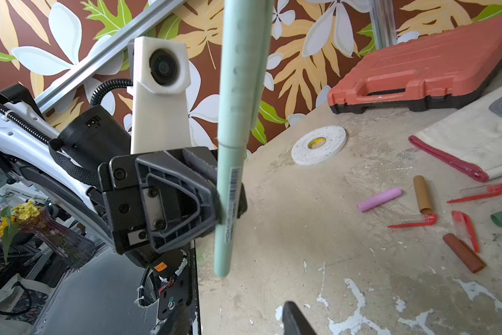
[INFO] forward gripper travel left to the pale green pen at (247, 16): 2.1cm
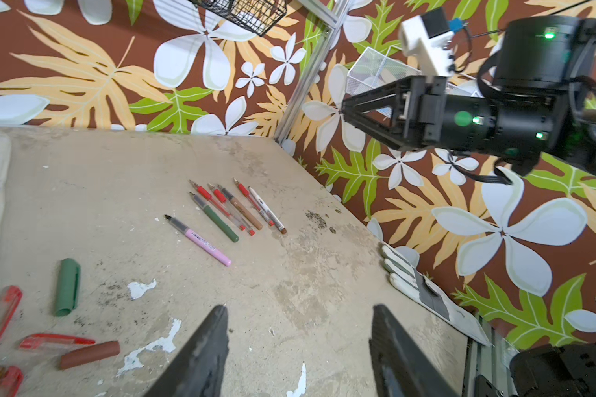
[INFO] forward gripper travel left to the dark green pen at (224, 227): 29.3cm
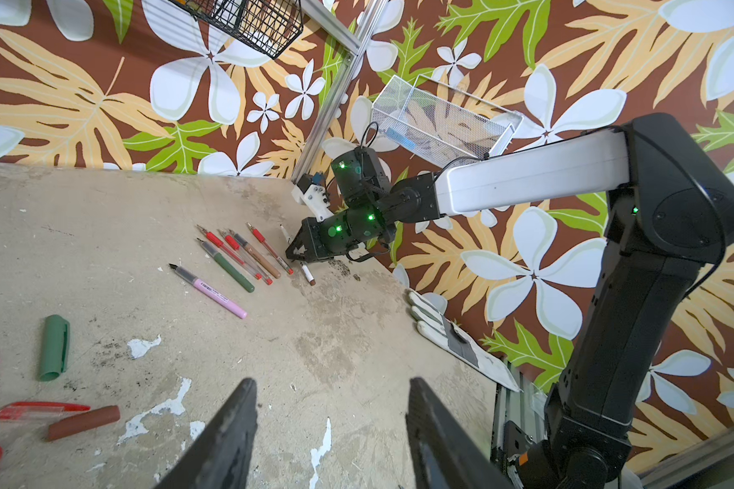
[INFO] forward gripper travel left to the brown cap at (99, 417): 7.6cm
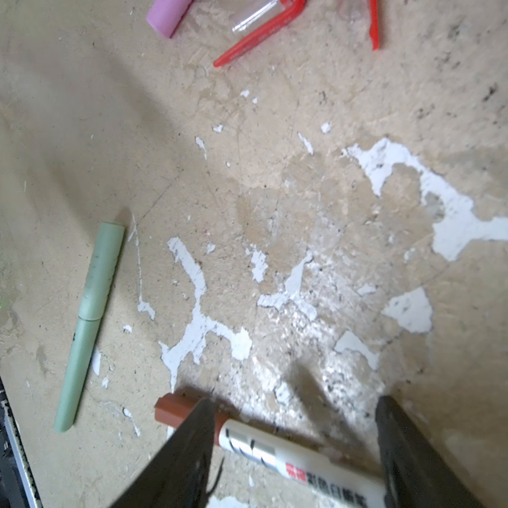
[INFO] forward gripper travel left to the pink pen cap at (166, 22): 11.9cm
